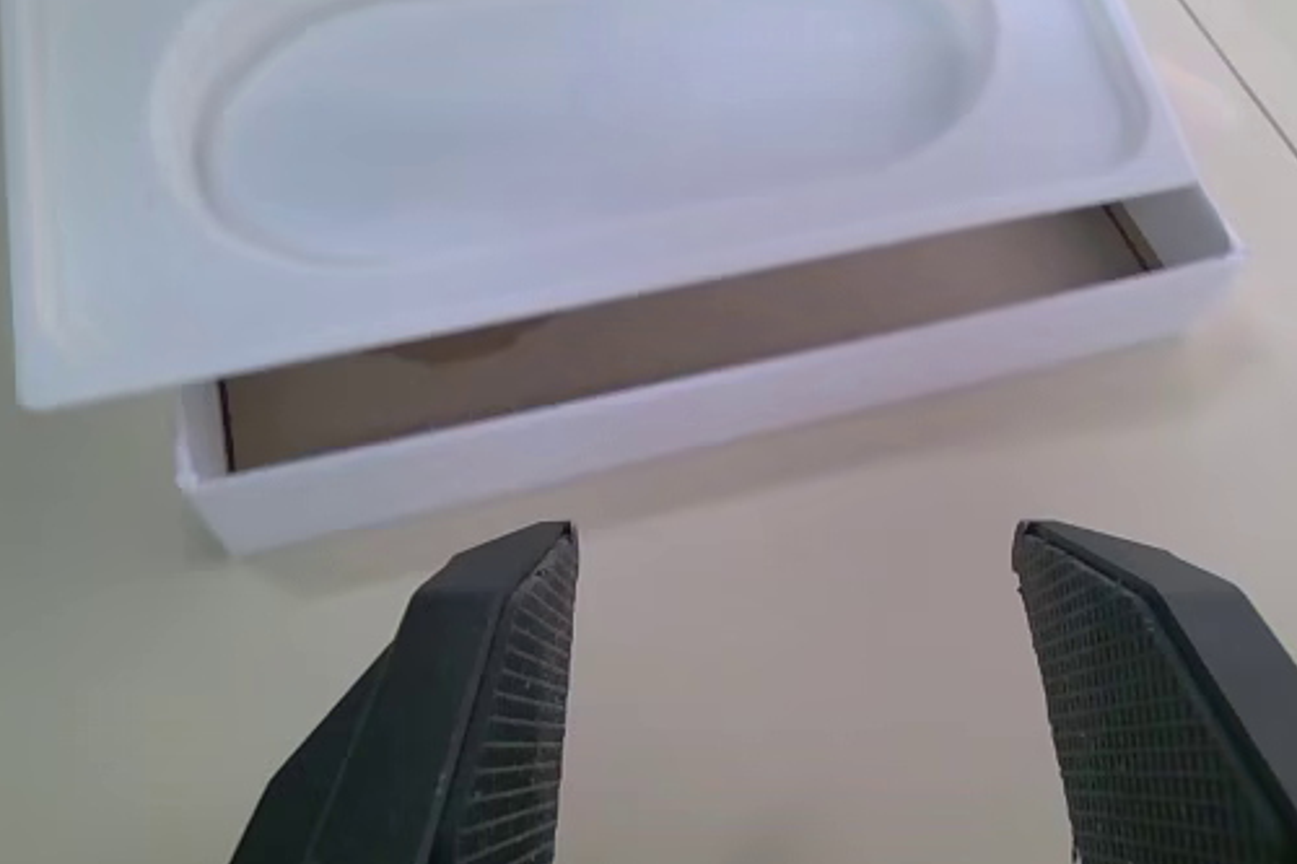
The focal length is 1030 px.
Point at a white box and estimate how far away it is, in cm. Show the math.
Pixel: (748, 385)
Edge pixels: (14, 245), (1158, 88)
Apparent size = sqrt((1158 - 14)^2 + (245 - 88)^2) = 1155 px
True size: about 18.7 cm
Depth = focal length * true size / apparent size = 1030 * 18.7 / 1155 = 16.7 cm
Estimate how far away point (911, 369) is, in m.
0.18
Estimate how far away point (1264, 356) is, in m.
0.20
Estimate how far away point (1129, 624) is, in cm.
7.6
